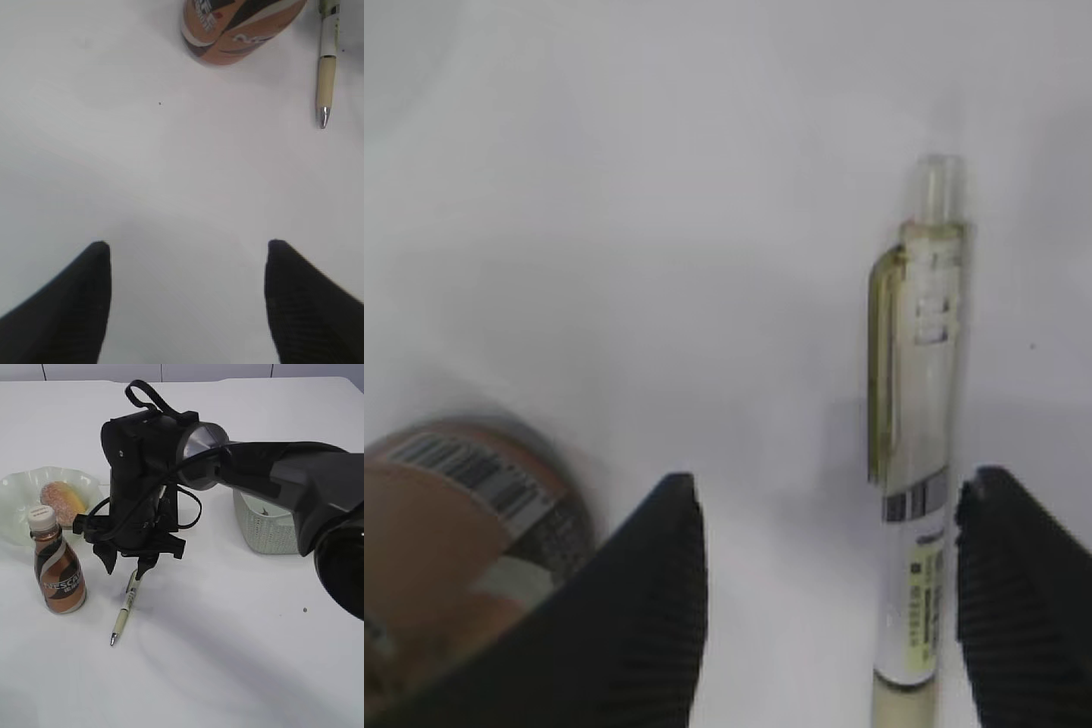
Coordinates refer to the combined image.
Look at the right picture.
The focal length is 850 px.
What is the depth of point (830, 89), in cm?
14.3
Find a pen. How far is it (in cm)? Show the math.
Pixel: (917, 436)
Endpoints: (866, 457), (950, 462)
Size in pixels = √((950 - 866)² + (462 - 457)²) = 84 px
True size ≈ 1.5 cm
Distance = focal length × true size / size in pixels = 850 × 1.5 / 84 = 15.2 cm
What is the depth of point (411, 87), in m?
0.161
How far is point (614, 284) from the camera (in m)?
0.160
